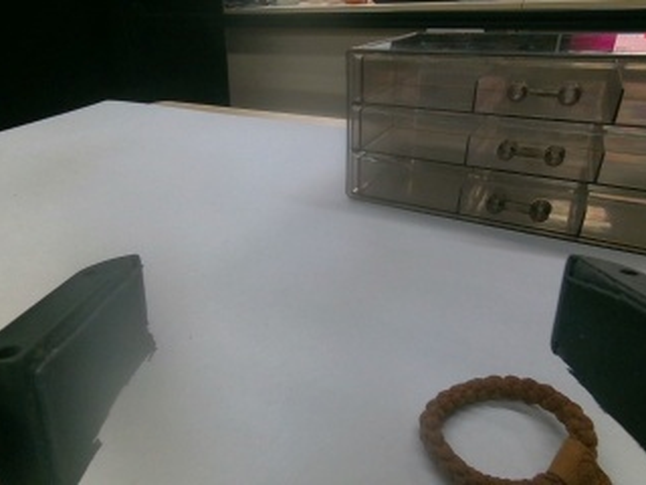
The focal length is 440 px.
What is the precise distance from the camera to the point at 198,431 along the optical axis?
6.38 inches

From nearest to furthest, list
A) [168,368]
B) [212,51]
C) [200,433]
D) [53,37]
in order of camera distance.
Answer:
[200,433]
[168,368]
[53,37]
[212,51]

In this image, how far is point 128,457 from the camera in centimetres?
15.4

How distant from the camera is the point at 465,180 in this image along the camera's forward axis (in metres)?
0.280

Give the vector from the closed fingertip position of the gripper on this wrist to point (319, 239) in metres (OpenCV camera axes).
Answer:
(-0.007, -0.008, 0.165)

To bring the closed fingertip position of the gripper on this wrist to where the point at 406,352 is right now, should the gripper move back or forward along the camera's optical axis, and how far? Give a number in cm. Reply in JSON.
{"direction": "forward", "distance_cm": 8.0}

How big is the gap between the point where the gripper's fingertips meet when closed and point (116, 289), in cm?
5.6

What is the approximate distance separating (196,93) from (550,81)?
131.4 cm

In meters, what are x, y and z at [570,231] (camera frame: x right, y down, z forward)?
(0.146, -0.007, 0.264)

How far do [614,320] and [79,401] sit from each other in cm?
8.6

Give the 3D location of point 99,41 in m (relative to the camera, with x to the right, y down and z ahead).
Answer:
(-0.575, -0.518, 1.104)

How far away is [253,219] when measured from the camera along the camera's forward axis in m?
0.304

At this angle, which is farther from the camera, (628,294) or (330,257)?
(330,257)

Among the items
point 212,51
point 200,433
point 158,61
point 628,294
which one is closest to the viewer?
point 628,294

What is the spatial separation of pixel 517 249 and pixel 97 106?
0.596 m

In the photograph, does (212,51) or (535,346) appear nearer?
(535,346)

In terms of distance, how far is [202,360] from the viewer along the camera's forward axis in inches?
7.58

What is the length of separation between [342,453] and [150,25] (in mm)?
1347

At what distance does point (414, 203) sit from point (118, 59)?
1150 millimetres

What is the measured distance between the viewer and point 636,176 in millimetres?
238

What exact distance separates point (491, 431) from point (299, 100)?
149.4 cm

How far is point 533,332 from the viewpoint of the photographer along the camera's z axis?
0.200 metres

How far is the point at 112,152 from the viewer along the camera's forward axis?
0.440m

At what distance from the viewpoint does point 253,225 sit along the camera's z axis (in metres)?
0.296

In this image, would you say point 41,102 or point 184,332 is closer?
point 184,332

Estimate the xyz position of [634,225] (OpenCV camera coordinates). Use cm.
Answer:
(17.3, -1.0, 24.8)

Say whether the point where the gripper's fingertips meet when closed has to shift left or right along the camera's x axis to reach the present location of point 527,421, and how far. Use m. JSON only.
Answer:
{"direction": "right", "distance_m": 0.069}
